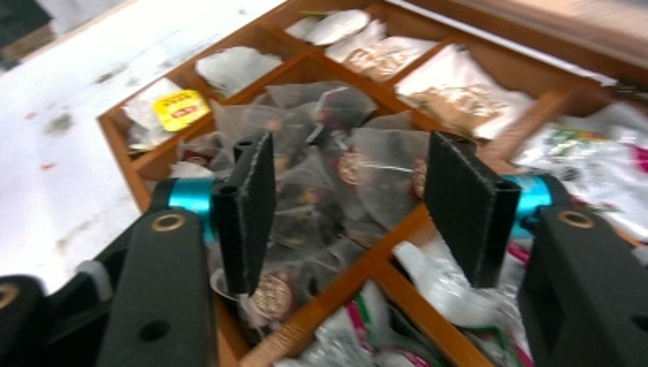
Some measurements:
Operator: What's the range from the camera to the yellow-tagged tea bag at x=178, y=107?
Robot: Roughly 21 centimetres.
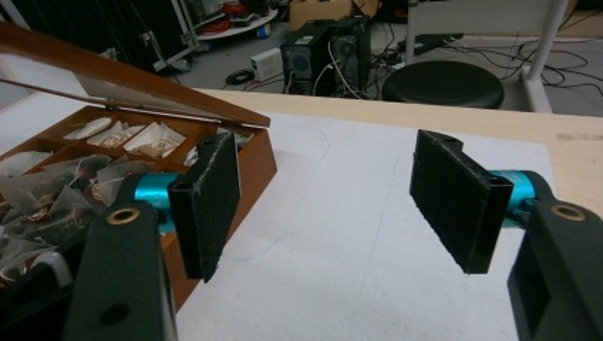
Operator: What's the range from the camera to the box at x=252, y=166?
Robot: Roughly 27 centimetres.
